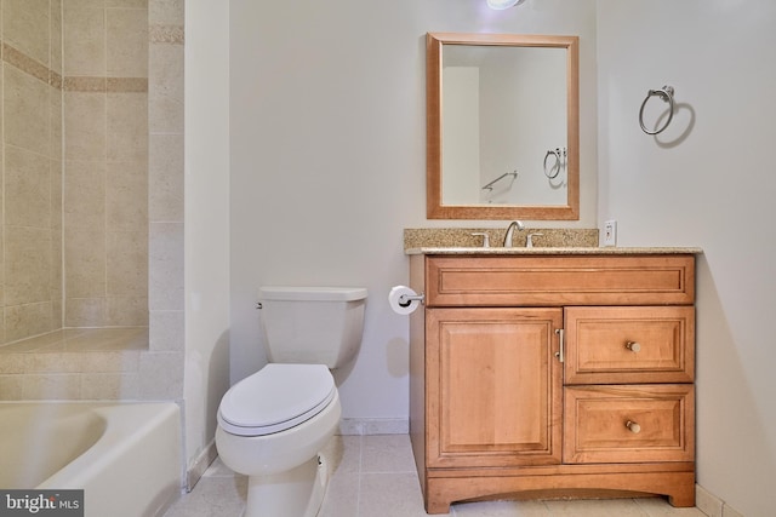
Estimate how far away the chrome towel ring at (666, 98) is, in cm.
127.4
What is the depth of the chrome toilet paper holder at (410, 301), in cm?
124.8
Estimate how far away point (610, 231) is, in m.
1.614
